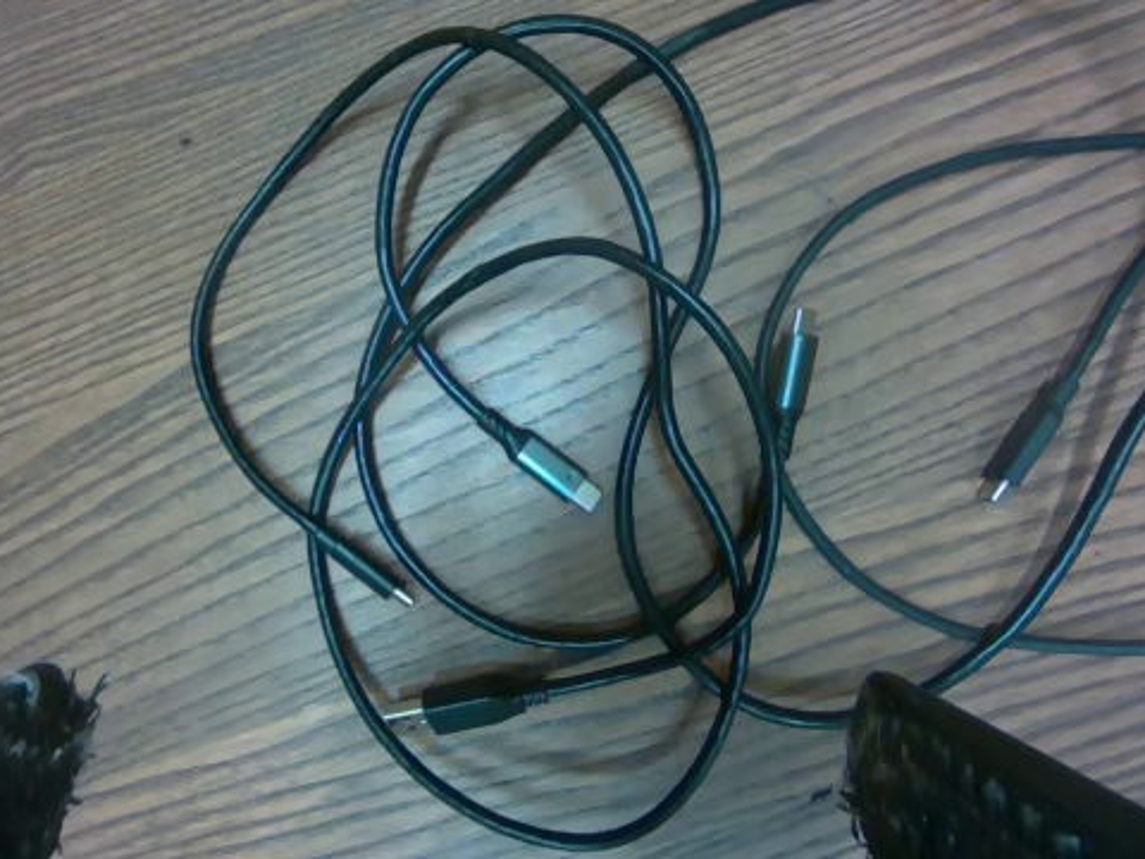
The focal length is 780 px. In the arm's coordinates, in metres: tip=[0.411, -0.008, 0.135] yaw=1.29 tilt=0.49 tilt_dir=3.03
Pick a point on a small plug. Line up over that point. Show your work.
Small plug: at (1038, 421)
Spot straight below the gripper: (520, 563)
Error right in the picture ≈ 0.146 m
Error up in the picture ≈ 0.042 m
Picture right, in the arm's axes = (cos(yaw), sin(yaw)) = (cos(1.29), sin(1.29)) = (0.277, 0.961)
Picture up, in the arm's axes = (-sin(yaw), cos(yaw)) = (-0.961, 0.277)
Move = error right * picture right + error up * picture up = 0.146 * (0.277, 0.961) + 0.042 * (-0.961, 0.277) = (0.000, 0.152) m
Target = tip + move = (0.411, -0.008) + (0.000, 0.152) = (0.411, 0.144) m
Length of the move = sqrt(0.000^2 + 0.152^2) = 0.152 m
Lined up before moving (within 0.02 m)? 0.152 >= 0.02, so no
